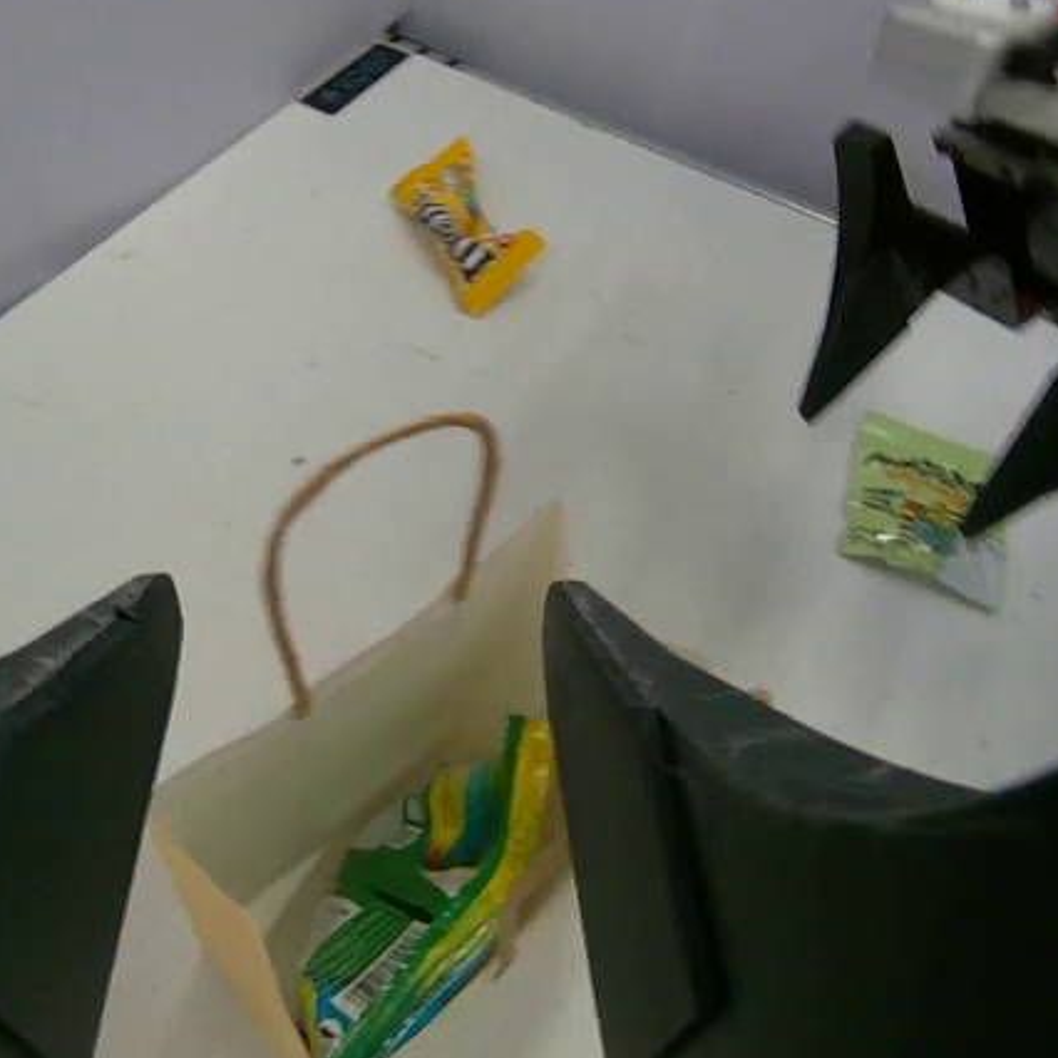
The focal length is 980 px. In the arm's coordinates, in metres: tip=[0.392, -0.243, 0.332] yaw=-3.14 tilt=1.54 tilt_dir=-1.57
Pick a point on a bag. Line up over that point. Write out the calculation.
Bag: at (455, 654)
Going straight down, the gripper lands at: (358, 967)
Error right in the picture ≈ 0.030 m
Error up in the picture ≈ 0.079 m
Picture right, in the arm's axes = (cos(yaw), sin(yaw)) = (cos(-3.14), sin(-3.14)) = (-1.000, -0.002)
Picture up, in the arm's axes = (-sin(yaw), cos(yaw)) = (0.002, -1.000)
Move = error right * picture right + error up * picture up = 0.030 * (-1.000, -0.002) + 0.079 * (0.002, -1.000) = (-0.030, -0.079) m
Goal = tip + move = (0.392, -0.243) + (-0.030, -0.079) = (0.362, -0.322) m
Distance to move = sqrt((-0.030)^2 + (-0.079)^2) = 0.085 m
Lined up before moving (within 0.02 m)? 0.085 >= 0.02, so no
